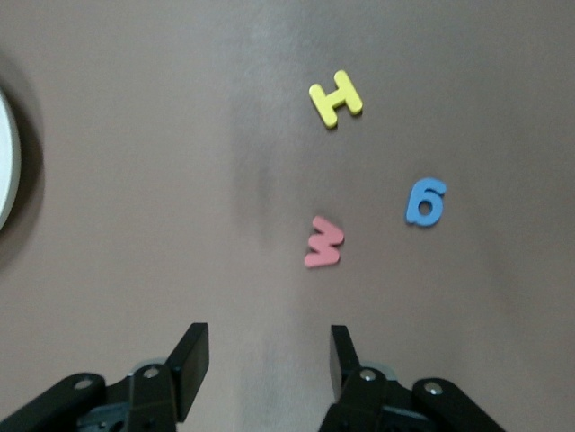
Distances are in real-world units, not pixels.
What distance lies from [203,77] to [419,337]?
0.825 ft

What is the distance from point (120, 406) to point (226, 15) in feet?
0.879

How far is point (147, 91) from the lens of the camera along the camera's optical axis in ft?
0.887

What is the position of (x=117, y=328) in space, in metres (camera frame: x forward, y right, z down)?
(0.269, -0.135, 0.084)

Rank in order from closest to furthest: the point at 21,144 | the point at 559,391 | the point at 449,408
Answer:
the point at 449,408
the point at 559,391
the point at 21,144

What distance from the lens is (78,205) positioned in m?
0.273

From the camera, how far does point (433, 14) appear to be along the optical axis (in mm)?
252

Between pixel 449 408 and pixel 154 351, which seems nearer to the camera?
pixel 449 408

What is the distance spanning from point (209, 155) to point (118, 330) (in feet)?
0.504

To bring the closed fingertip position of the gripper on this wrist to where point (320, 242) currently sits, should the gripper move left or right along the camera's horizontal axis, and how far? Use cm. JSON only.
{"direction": "right", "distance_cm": 3.2}

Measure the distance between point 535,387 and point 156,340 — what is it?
277 millimetres

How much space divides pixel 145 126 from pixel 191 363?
0.658 ft

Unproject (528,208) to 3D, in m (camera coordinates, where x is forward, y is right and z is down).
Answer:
(0.245, 0.169, -0.008)

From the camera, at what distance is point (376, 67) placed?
0.256 m

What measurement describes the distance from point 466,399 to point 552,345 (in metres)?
0.196

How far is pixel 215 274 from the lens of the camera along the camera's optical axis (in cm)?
26.4

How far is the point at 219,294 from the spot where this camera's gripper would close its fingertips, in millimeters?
108

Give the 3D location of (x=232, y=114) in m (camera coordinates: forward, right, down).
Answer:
(0.265, -0.044, -0.080)

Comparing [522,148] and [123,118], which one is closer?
[522,148]

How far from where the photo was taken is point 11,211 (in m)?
0.277

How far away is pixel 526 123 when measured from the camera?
24.6 centimetres

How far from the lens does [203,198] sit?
0.265m

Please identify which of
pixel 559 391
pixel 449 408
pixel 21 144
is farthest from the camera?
pixel 21 144

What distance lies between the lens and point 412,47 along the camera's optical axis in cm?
25.3

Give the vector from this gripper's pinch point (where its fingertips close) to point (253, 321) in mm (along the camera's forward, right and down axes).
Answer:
(96, -17, 14)

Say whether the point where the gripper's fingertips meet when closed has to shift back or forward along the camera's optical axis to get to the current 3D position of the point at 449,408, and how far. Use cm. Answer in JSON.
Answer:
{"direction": "back", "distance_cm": 6.8}

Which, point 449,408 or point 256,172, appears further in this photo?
point 256,172
